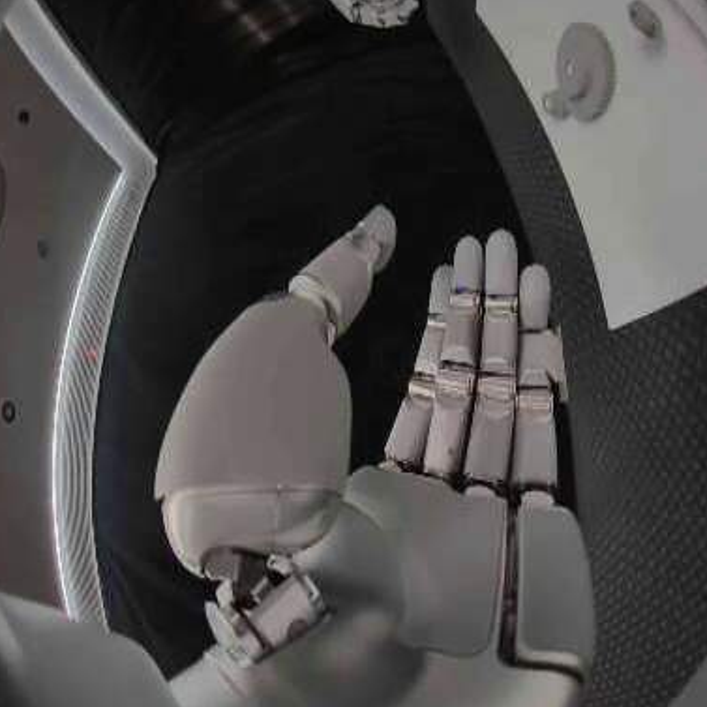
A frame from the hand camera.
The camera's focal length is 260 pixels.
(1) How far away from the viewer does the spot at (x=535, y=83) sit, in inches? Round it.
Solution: Roughly 6 inches.
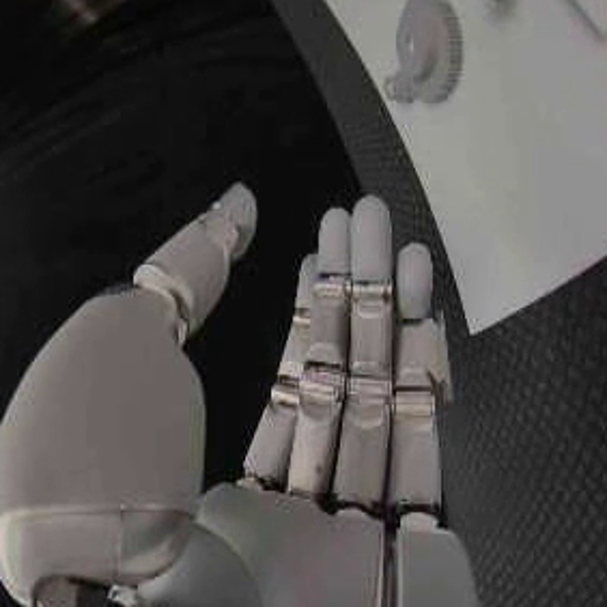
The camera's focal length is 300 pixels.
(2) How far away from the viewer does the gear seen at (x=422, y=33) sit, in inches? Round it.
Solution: Roughly 6 inches.
